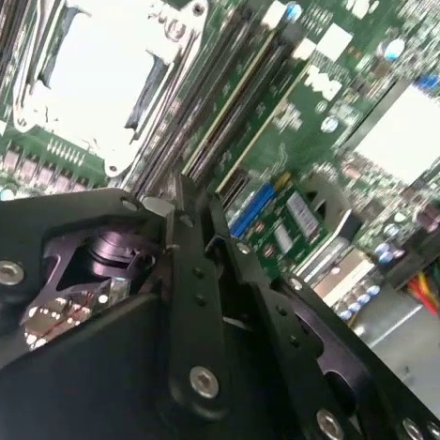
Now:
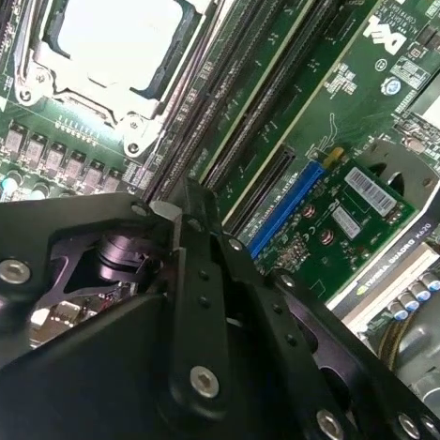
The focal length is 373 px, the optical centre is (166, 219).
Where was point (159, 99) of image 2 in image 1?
[135, 129]
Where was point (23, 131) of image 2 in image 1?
[20, 151]
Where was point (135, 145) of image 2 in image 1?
[115, 167]
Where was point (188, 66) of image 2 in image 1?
[159, 103]
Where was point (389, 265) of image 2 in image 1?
[312, 275]
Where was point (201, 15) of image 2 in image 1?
[169, 64]
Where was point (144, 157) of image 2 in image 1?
[123, 175]
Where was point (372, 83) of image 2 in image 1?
[314, 121]
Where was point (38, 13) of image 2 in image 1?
[35, 57]
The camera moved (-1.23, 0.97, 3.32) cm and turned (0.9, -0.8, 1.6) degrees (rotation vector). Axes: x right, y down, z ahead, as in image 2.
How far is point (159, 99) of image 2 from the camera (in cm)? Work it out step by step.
In image 1: (135, 129)
Lens distortion: small
Without the rotation = (135, 129) rotated by (-0.9, 0.8, -1.6) degrees = (138, 136)
Parallax in y = 136 − 99 = 37 px
Pixels from centre = 136 − 219 = -83 px
Depth = (focal length × move down − pixels from centre × move ahead) ÷ parallax = (373 × 0.97 − (-83) × 3.32) ÷ 37 = (361.81 − (-275.56)) ÷ 37 = 637.37 ÷ 37 = 17.2 cm
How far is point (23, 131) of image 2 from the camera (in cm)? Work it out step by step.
In image 1: (20, 151)
Lens distortion: small
Without the rotation = (20, 151) rotated by (-0.9, 0.8, -1.6) degrees = (25, 161)
Parallax in y = 161 − 131 = 30 px
Pixels from centre = 161 − 219 = -58 px
Depth = (focal length × move down − pixels from centre × move ahead) ÷ parallax = (373 × 0.97 − (-58) × 3.32) ÷ 30 = (361.81 − (-192.56)) ÷ 30 = 554.37 ÷ 30 = 18.5 cm
